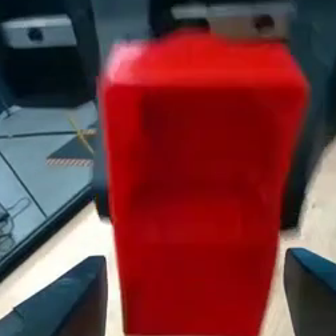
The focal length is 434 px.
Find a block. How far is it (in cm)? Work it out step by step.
Position in the image: (202, 186)
Edges: (108, 184), (284, 184)
Span in pixels = 284 - 108 = 176 px
Actual span ≈ 3.2 cm
Depth = focal length * actual span / span in pixels = 434 * 3.2 / 176 = 7.9 cm
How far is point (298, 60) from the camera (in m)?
0.107
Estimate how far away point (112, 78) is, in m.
0.070
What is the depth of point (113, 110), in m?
0.071
